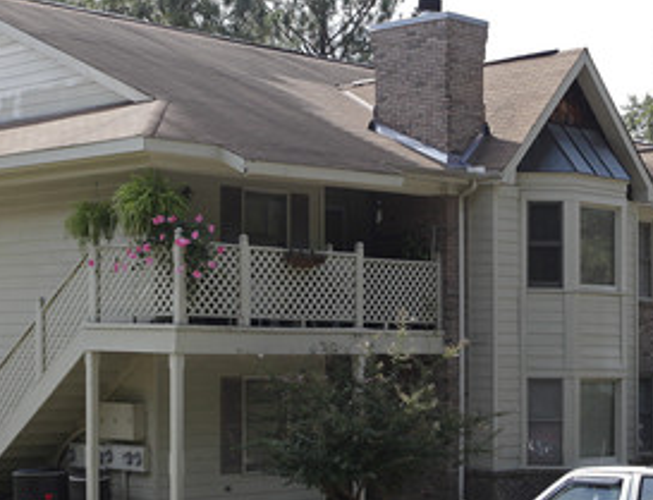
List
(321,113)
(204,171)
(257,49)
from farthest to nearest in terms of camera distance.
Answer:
(257,49)
(321,113)
(204,171)

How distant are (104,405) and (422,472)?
17.1 feet

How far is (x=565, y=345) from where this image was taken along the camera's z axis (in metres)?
24.2

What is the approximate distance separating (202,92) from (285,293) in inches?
148

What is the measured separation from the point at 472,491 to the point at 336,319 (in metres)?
3.70

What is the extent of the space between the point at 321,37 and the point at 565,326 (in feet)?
107

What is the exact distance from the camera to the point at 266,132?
2173cm

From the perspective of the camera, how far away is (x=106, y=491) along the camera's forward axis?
22.7m

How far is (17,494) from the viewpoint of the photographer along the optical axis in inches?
858

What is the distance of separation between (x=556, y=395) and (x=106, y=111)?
8.07 metres

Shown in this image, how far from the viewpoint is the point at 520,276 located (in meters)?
23.9

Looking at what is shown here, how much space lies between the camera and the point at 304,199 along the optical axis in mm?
24025

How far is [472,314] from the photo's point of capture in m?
23.8

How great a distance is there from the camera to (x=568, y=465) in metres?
24.1

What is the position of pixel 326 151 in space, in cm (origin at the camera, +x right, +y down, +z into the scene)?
(0, -132, 2156)

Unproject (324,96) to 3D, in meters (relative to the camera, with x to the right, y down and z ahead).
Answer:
(-0.04, -2.52, 26.37)

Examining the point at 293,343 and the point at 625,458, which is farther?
the point at 625,458

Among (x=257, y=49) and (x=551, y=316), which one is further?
(x=257, y=49)

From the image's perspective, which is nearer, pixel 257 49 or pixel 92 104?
pixel 92 104

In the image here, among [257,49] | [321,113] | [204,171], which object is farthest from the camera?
[257,49]

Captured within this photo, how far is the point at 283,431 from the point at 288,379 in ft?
2.20

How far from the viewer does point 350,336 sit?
21.8 meters

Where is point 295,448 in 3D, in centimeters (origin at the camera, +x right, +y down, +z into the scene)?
(-37, 240, 1950)
